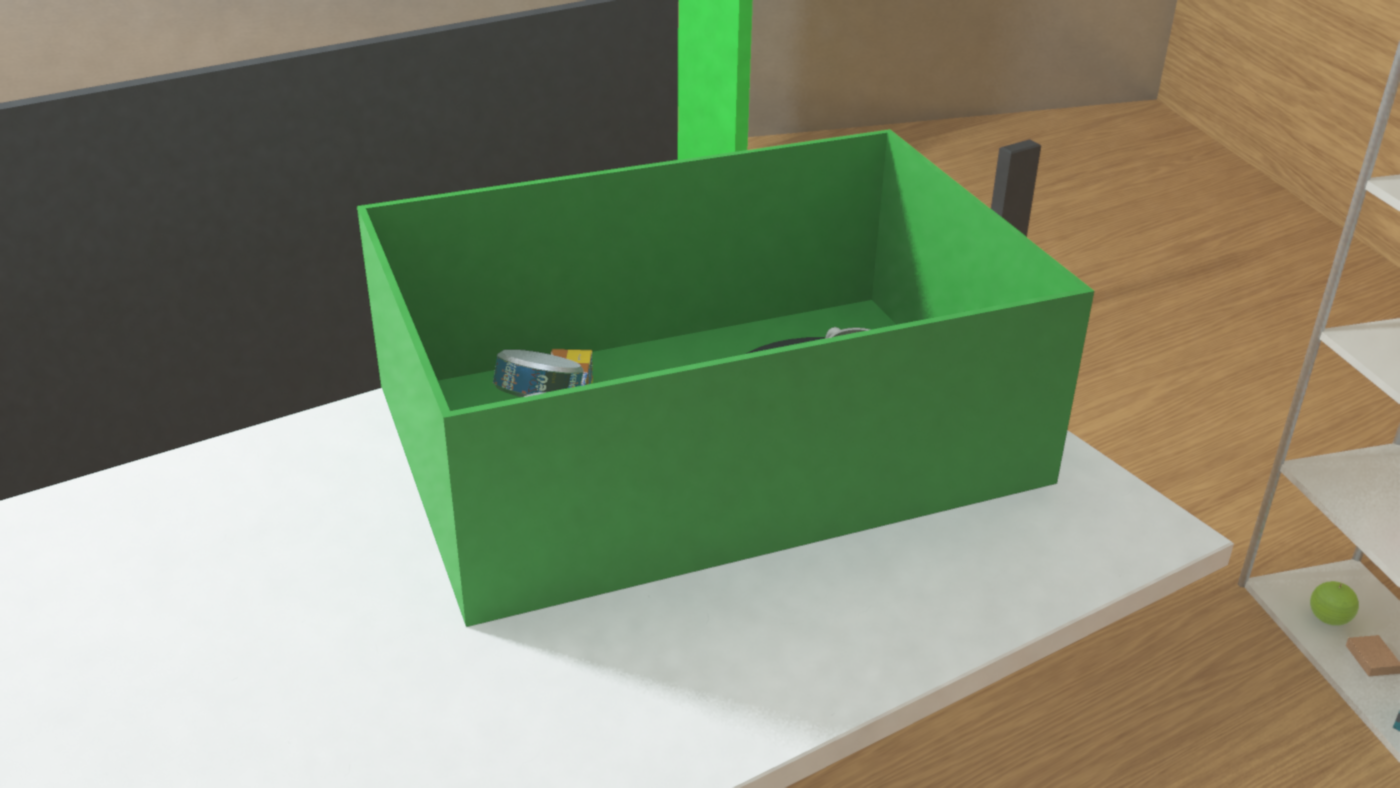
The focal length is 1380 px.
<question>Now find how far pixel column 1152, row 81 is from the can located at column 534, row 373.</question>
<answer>About 3.98 meters</answer>
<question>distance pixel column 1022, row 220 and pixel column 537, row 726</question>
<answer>About 2.48 meters</answer>
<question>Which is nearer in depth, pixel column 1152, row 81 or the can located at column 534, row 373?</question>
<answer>The can located at column 534, row 373</answer>
